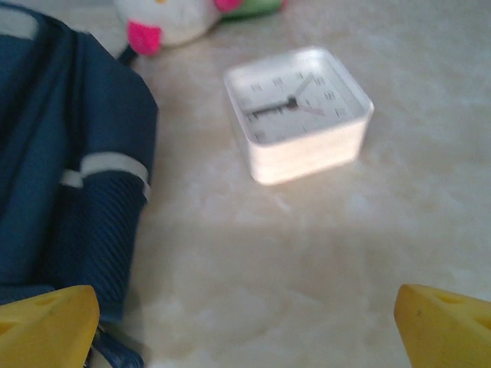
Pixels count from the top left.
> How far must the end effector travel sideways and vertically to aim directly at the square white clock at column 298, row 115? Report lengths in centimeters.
3.6 cm to the right, then 2.7 cm up.
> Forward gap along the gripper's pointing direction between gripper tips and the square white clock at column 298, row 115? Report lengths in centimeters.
About 13.9 cm.
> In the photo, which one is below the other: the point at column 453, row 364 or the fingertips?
The point at column 453, row 364.
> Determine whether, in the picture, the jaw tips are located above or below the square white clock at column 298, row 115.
Below.
